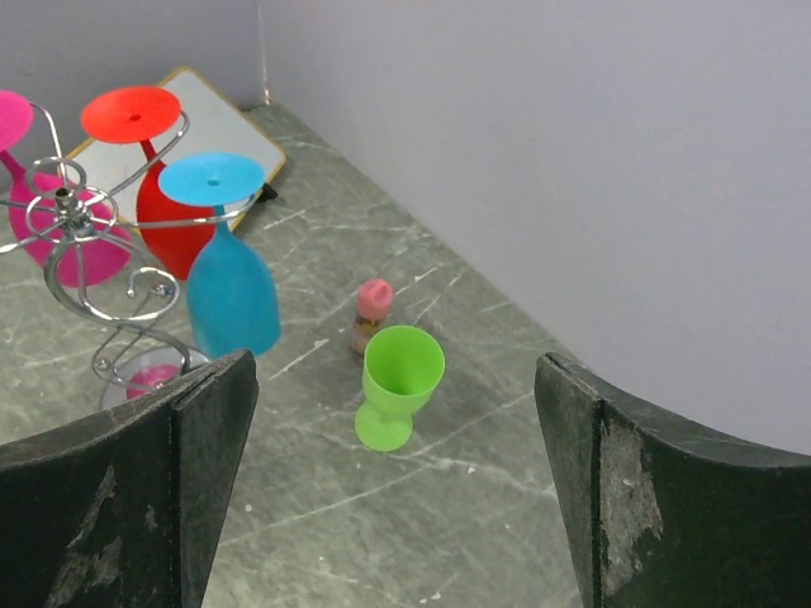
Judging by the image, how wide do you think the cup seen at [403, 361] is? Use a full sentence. The width of the cup seen at [403, 361] is 7.1 cm.
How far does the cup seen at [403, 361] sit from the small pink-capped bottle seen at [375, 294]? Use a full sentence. From the small pink-capped bottle seen at [375, 294] to the cup seen at [403, 361] it is 9.0 cm.
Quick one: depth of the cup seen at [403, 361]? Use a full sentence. The estimated depth of the cup seen at [403, 361] from the camera is 55.9 cm.
